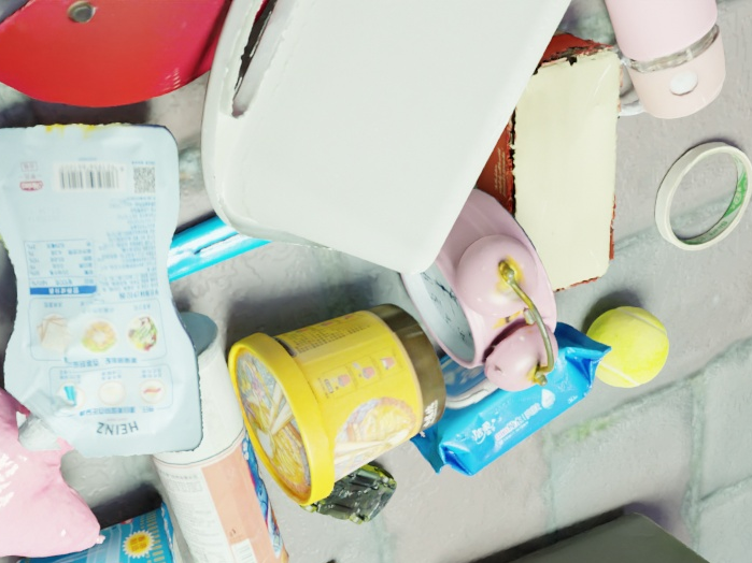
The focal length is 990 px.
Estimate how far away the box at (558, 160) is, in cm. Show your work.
Endpoints: (566, 34), (555, 289)
Real span ≈ 17.4 cm
Span in pixels = √((566 − 555)² + (289 − 34)²) = 255 px
Distance from the camera = focal length × real span / span in pixels = 990 × 17.4 / 255 = 67.6 cm
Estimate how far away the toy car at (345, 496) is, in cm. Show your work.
Endpoints: (312, 512), (376, 462)
Real span ≈ 6.3 cm
Span in pixels = √((376 − 312)² + (512 − 462)²) = 81 px
Distance from the camera = focal length × real span / span in pixels = 990 × 6.3 / 81 = 77.0 cm
